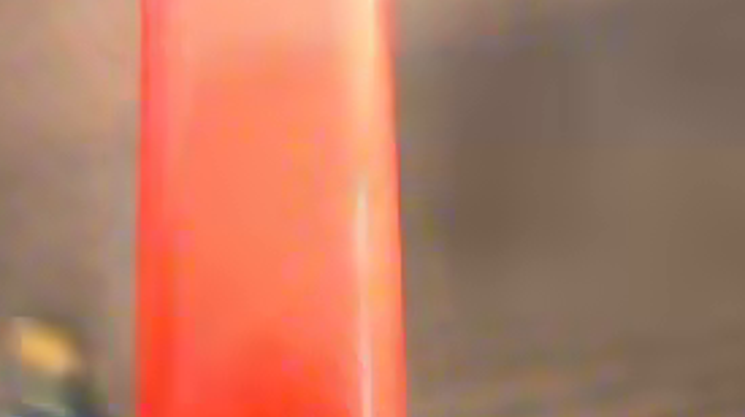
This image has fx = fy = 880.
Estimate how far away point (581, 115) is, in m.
0.197
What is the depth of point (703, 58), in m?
0.195
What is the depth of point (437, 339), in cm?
19.8
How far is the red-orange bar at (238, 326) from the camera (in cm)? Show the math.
Physical size: about 2.1 cm
Opposite edges: (136, 326), (402, 326)
Size in pixels = 402 - 136 = 266 px
Depth = focal length * physical size / size in pixels = 880 * 2.1 / 266 = 6.9 cm
